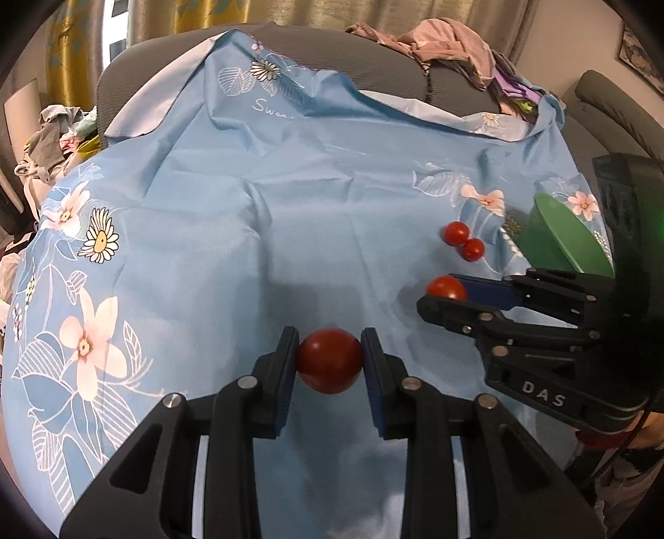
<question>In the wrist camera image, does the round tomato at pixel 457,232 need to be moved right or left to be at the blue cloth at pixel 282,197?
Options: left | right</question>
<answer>left</answer>
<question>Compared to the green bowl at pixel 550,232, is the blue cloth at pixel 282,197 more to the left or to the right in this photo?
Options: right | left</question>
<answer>left</answer>
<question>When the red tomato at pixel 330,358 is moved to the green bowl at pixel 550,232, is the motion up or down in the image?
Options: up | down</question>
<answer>up</answer>
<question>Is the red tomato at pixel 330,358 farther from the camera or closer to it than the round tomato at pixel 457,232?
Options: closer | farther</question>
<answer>closer</answer>
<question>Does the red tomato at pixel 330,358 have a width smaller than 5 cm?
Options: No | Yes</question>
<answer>Yes</answer>
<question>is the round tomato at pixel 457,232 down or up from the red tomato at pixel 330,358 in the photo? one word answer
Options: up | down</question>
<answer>up</answer>
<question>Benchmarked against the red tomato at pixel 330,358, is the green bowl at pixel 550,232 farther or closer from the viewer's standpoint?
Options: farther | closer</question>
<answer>farther</answer>
